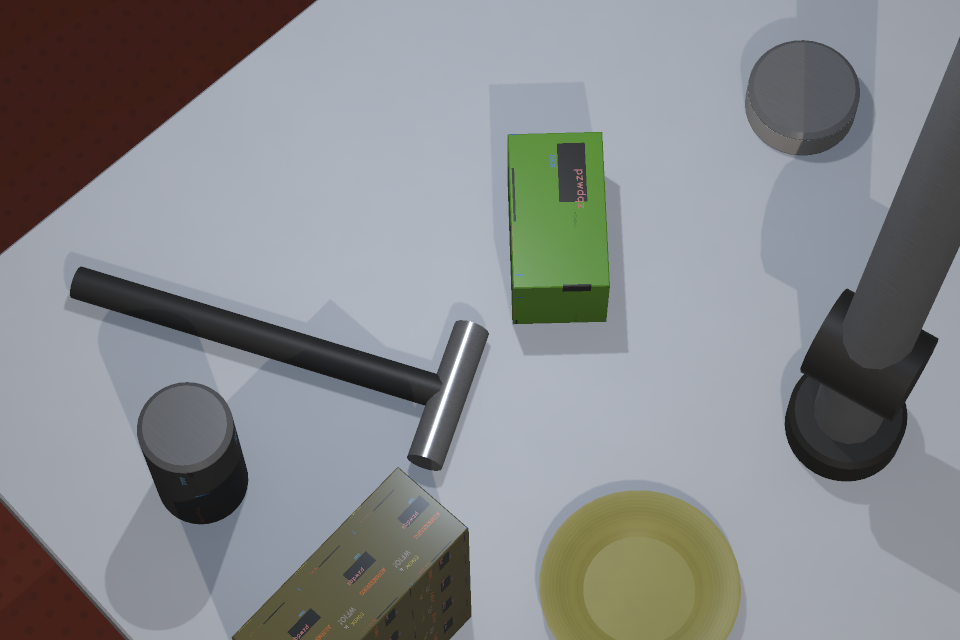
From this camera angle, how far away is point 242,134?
196.4cm

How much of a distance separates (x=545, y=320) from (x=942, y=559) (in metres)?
0.337

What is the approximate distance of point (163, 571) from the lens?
1.831m

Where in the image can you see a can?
[193, 452]

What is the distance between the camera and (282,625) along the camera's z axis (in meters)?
1.603

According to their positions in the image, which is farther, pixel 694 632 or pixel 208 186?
pixel 208 186

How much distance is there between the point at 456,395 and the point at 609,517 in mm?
142

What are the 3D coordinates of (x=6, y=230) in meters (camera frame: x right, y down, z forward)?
(-0.546, -0.103, 2.948)

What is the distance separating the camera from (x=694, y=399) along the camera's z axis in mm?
1879

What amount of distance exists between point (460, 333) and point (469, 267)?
69mm

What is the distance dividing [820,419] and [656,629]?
0.622ft

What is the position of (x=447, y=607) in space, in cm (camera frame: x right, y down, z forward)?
(-2.2, 19.5, 173.4)

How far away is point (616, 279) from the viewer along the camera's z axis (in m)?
1.916

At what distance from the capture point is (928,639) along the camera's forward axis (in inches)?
71.21

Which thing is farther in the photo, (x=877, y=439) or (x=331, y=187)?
(x=331, y=187)

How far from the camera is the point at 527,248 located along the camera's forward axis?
1.851 metres

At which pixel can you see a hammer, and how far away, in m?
(312, 354), 1.868 m

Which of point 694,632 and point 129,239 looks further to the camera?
point 129,239

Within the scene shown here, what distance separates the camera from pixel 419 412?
1876 mm
